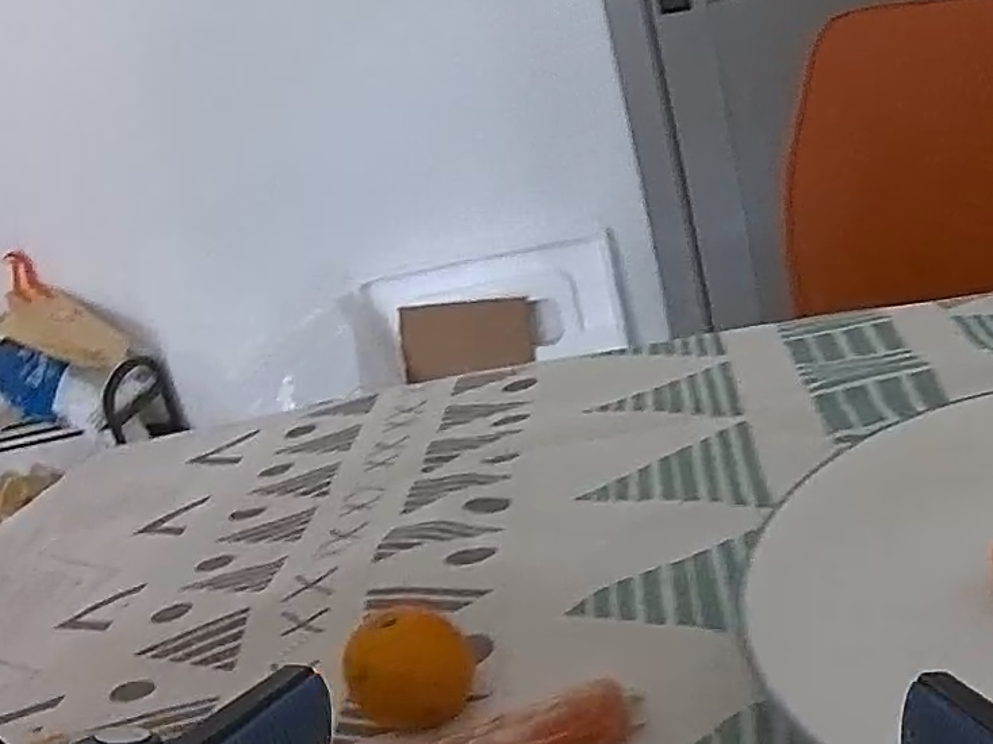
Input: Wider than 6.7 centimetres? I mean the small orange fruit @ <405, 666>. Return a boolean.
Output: false
